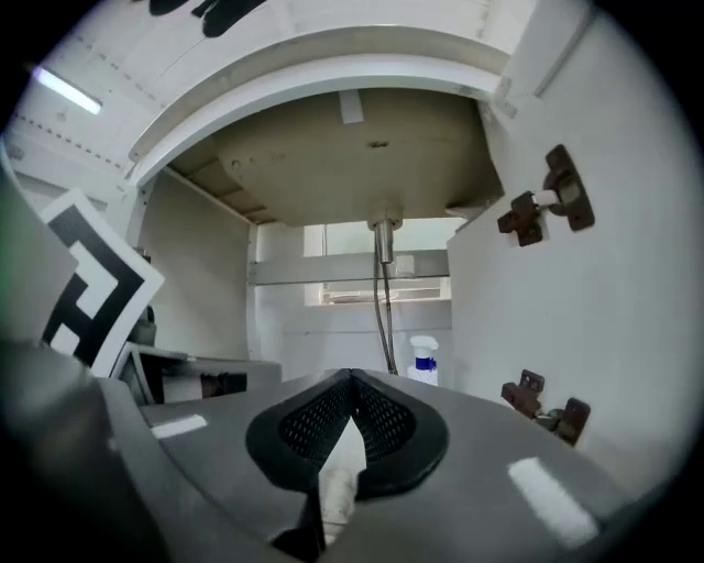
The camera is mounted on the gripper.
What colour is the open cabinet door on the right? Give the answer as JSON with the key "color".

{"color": "white"}

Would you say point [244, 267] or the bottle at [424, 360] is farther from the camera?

point [244, 267]

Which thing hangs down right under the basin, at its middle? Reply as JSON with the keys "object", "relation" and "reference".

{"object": "metal drain stub", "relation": "under", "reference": "basin"}

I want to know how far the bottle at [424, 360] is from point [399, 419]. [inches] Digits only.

6.9

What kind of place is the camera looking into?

An open cabinet under a sink

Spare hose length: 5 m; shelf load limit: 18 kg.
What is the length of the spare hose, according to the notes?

The spare hose is 5 m long.

